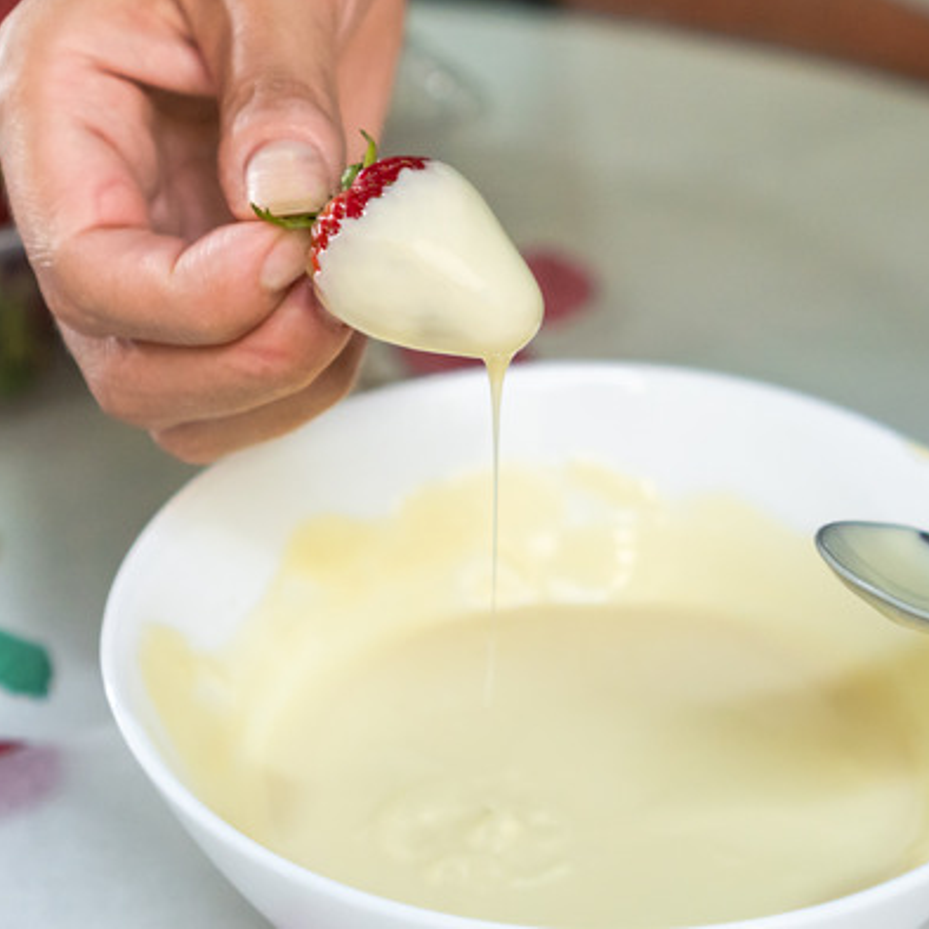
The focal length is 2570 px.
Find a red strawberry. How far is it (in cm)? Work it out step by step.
Pixel: (420, 260)
Opposite edges: (258, 211), (536, 333)
Span in pixels = sqrt((536 - 258)**2 + (333 - 211)**2) = 304 px
Actual span ~ 4.8 cm
Depth = focal length * actual span / span in pixels = 2570 * 4.8 / 304 = 40.6 cm
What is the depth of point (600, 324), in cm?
59.6
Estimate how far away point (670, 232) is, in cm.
63.8
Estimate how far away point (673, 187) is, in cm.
65.8
